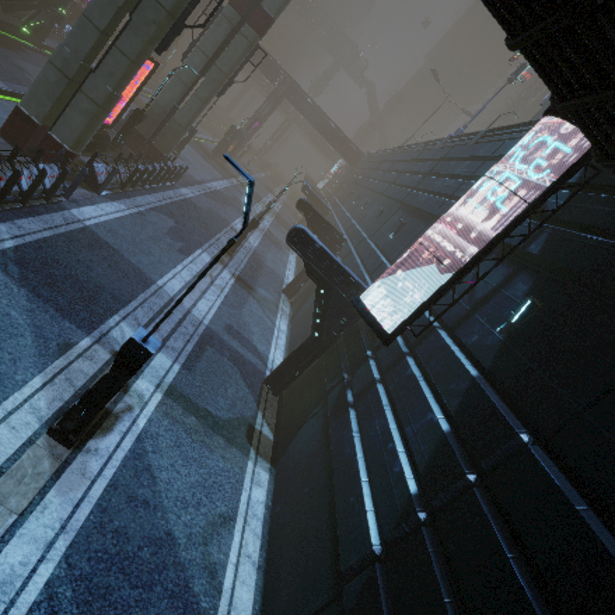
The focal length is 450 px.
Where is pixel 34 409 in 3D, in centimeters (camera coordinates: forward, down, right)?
(801, 185, -488)

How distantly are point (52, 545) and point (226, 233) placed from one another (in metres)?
22.9

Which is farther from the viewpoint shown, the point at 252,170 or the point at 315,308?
the point at 252,170

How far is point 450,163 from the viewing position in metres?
20.2

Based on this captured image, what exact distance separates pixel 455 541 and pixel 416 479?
1703 mm

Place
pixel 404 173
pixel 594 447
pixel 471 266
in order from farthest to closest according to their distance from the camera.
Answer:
pixel 404 173, pixel 471 266, pixel 594 447

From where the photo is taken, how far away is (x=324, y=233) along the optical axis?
26.1 m

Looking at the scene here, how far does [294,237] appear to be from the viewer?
14.1 meters

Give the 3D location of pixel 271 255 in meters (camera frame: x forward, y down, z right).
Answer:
(32.76, -3.69, -2.61)

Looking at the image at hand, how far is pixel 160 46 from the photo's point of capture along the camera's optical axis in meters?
14.6

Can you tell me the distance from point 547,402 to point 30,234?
41.6ft

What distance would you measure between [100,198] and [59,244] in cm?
528

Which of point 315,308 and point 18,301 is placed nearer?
point 18,301

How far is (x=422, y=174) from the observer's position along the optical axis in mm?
23663

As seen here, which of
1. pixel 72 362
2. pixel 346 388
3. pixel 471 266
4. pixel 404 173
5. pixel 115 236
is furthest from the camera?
pixel 404 173

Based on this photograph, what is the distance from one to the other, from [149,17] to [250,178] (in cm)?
1090

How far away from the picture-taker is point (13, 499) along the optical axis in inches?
257

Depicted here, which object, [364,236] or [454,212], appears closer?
[454,212]

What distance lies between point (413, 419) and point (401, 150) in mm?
34472

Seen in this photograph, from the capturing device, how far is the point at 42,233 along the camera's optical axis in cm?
1261

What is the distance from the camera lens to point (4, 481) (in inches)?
262

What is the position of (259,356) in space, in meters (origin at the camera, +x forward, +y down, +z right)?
(17.36, 1.94, -1.83)

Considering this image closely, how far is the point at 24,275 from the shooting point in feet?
35.0
